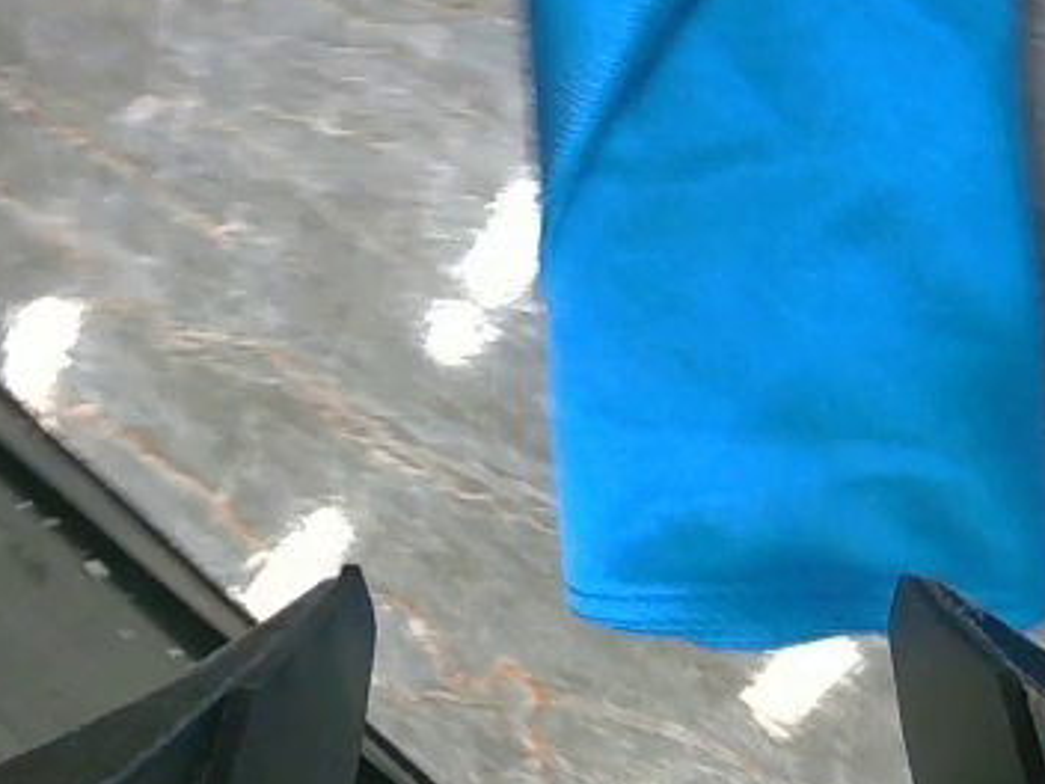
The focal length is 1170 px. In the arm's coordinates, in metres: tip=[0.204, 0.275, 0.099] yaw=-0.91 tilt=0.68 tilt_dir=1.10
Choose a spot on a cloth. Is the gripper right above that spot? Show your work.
Cloth: pixel (791, 268)
Where the gripper would land: (751, 466)
Error right in the image ≈ 0.006 m
Error up in the image ≈ 0.036 m
Image right, in the arm's axes = (cos(yaw), sin(yaw)) = (cos(-0.91), sin(-0.91)) = (0.614, -0.790)
Image up, in the arm's axes = (-sin(yaw), cos(yaw)) = (0.790, 0.614)
Move = error right × image right + error up × image up = 0.006 × (0.614, -0.790) + 0.036 × (0.790, 0.614) = (0.032, 0.017) m
Goal = tip + move = (0.204, 0.275) + (0.032, 0.017) = (0.236, 0.292) m
Length of the move = √(0.032² + 0.017²) = 0.036 m
Lined up (within 0.02 m)? 0.036 ≥ 0.02, so no
